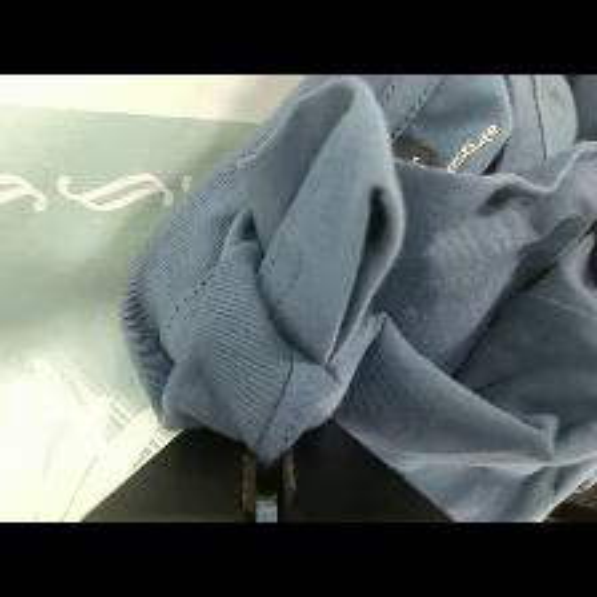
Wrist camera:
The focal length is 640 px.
depth to pixel (158, 129): 167 mm
proximity winner pixel (126, 417) vs pixel (62, 347): Pixel (62, 347)
far object pixel (278, 97) vs pixel (83, 187): Pixel (278, 97)
pixel (121, 265) z-depth: 175 mm
